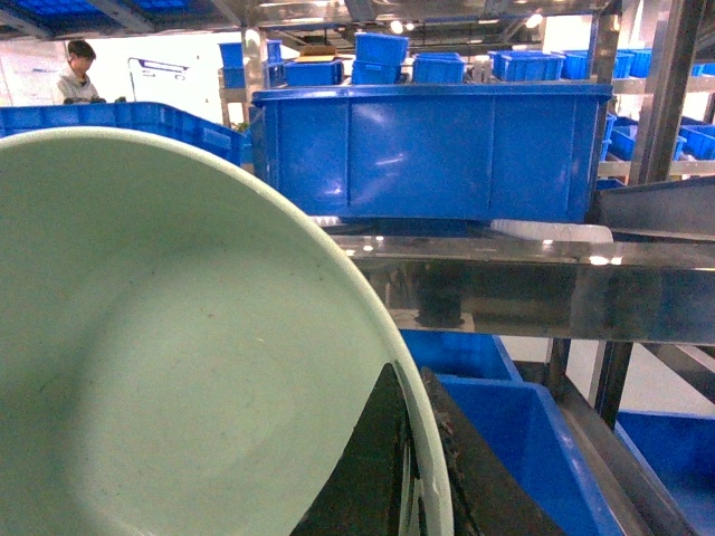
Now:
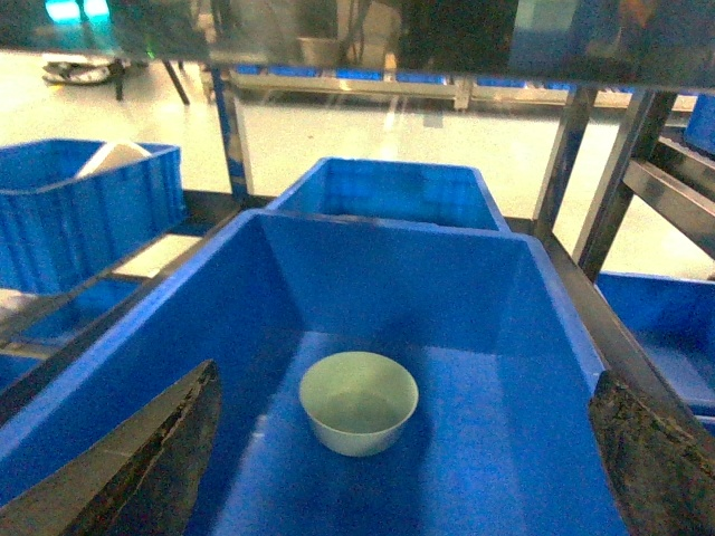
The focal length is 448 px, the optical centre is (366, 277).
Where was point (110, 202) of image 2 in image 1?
hidden
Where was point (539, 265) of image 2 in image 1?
[548, 413]
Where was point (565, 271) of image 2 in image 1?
[583, 413]
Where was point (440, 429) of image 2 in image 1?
out of view
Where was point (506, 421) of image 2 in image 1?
out of view
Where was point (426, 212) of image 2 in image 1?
[446, 359]
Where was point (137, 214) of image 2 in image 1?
hidden
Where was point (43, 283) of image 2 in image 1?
hidden
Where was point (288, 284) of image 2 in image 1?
hidden
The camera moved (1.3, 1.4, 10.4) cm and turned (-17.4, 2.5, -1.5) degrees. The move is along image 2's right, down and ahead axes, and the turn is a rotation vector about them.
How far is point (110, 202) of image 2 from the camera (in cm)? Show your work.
In image 1: hidden, so can't triangulate
Estimated depth ≈ 77.1 cm
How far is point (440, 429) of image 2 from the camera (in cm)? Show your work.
In image 1: out of view, so can't triangulate
Estimated depth ≈ 47.9 cm
